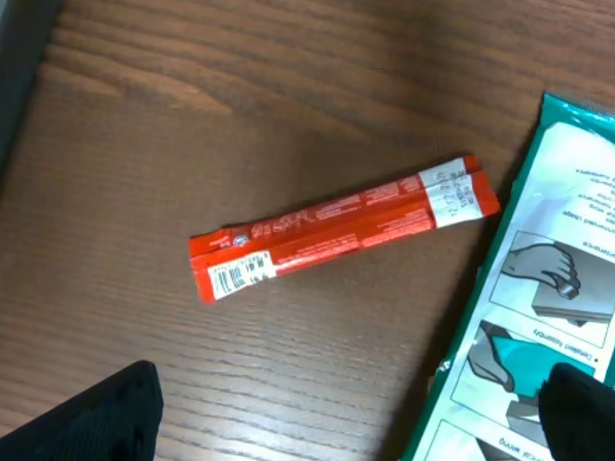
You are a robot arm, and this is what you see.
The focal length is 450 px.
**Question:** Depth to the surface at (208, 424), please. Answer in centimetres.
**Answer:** 23.1 centimeters.

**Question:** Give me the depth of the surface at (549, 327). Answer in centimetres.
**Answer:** 19.0 centimeters.

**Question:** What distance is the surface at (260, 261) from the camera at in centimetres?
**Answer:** 22.7 centimeters.

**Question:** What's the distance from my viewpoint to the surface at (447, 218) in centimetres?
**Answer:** 22.1 centimeters.

